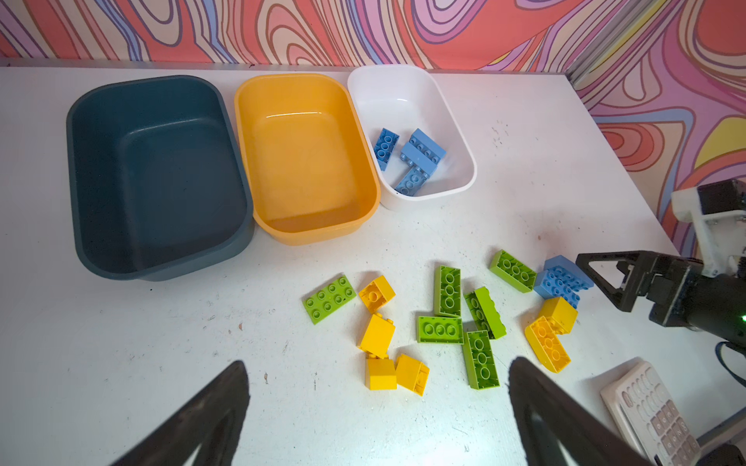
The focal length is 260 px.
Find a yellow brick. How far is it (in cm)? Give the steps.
Location: (377, 295)
Edge pixels: (364, 304), (389, 284)
Apparent size = sqrt((389 - 364)^2 + (304 - 284)^2) = 32 px
True size: about 4.1 cm
Depth = focal length * true size / apparent size = 260 * 4.1 / 32 = 33.3 cm
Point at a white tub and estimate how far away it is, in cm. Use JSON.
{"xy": [397, 98], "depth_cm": 50.1}
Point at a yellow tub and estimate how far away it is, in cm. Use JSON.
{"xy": [309, 167], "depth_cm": 41.2}
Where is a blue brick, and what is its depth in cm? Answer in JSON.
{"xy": [550, 287], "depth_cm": 40.1}
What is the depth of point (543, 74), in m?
0.697
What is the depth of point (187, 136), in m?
0.387
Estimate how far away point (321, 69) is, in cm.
52.6
